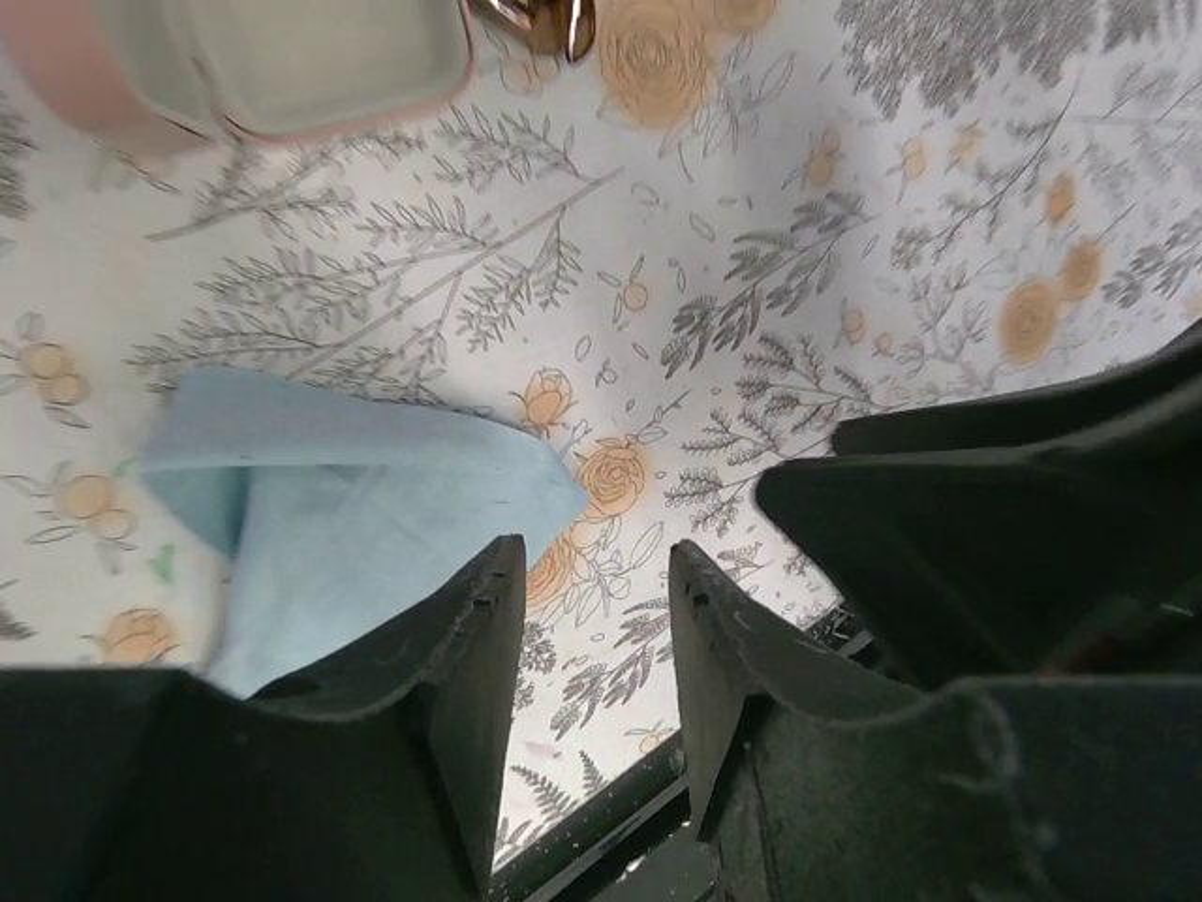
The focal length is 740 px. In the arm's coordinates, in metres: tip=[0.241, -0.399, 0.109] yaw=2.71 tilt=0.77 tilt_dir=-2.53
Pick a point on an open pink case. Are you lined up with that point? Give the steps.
Open pink case: at (282, 66)
Spot straight below the gripper: (460, 454)
Gap right in the picture ≈ -0.046 m
Gap up in the picture ≈ 0.109 m
Picture right, in the arm's axes = (cos(yaw), sin(yaw)) = (cos(2.71), sin(2.71)) = (-0.908, 0.418)
Picture up, in the arm's axes = (-sin(yaw), cos(yaw)) = (-0.418, -0.908)
Move = gap right × picture right + gap up × picture up = -0.046 × (-0.908, 0.418) + 0.109 × (-0.418, -0.908) = (-0.004, -0.118) m
Target = tip + move = (0.241, -0.399) + (-0.004, -0.118) = (0.237, -0.517) m
Distance to move = √((-0.004)² + (-0.118)²) = 0.118 m
Lined up (within 0.02 m)? 0.118 ≥ 0.02, so no
